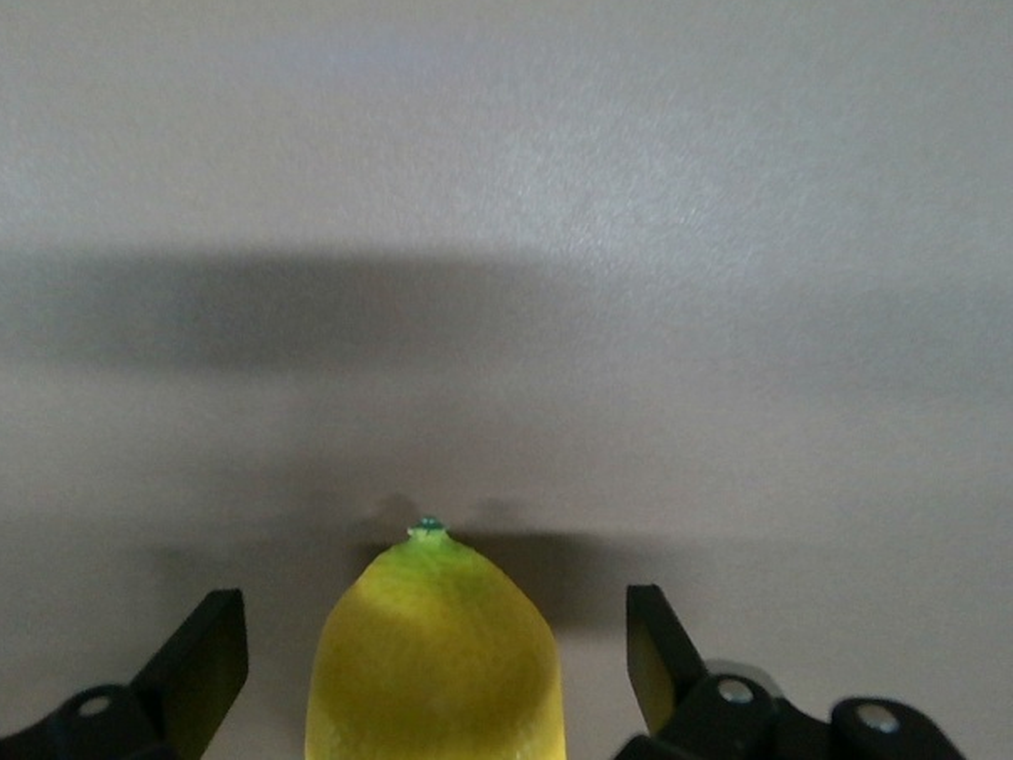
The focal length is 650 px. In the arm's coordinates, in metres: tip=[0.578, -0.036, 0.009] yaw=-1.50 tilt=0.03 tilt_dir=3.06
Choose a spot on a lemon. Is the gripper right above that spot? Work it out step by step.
Lemon: pixel (433, 666)
Going straight down, the gripper lands at: (437, 596)
Error right in the picture ≈ 0.001 m
Error up in the picture ≈ 0.004 m
Picture right, in the arm's axes = (cos(yaw), sin(yaw)) = (cos(-1.50), sin(-1.50)) = (0.071, -0.997)
Picture up, in the arm's axes = (-sin(yaw), cos(yaw)) = (0.997, 0.071)
Move = error right × picture right + error up × picture up = 0.001 × (0.071, -0.997) + 0.004 × (0.997, 0.071) = (0.004, -0.001) m
Target = tip + move = (0.578, -0.036) + (0.004, -0.001) = (0.582, -0.037) m
Length of the move = √(0.004² + (-0.001)²) = 0.004 m
Lined up (within 0.02 m)? 0.004 < 0.02, so yes
